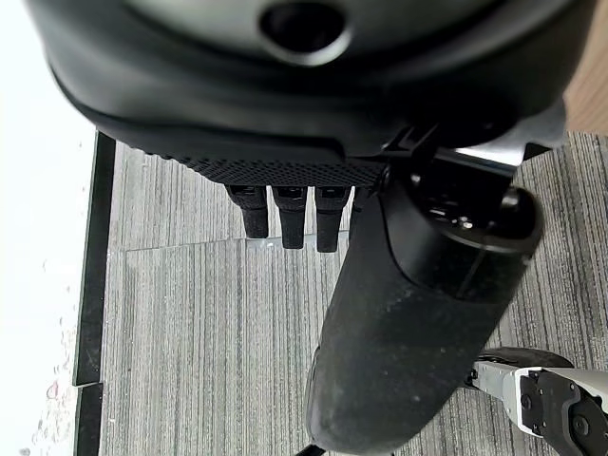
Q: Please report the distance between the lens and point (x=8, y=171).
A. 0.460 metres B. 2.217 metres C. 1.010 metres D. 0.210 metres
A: A. 0.460 metres
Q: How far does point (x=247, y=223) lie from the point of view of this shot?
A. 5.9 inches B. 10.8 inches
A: A. 5.9 inches
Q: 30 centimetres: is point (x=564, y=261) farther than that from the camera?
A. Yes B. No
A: A. Yes
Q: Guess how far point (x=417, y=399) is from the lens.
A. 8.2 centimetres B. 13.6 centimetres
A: A. 8.2 centimetres
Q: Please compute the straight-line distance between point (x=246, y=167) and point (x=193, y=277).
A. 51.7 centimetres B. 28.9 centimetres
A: A. 51.7 centimetres
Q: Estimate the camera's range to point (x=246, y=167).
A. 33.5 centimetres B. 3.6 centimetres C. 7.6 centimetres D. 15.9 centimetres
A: C. 7.6 centimetres
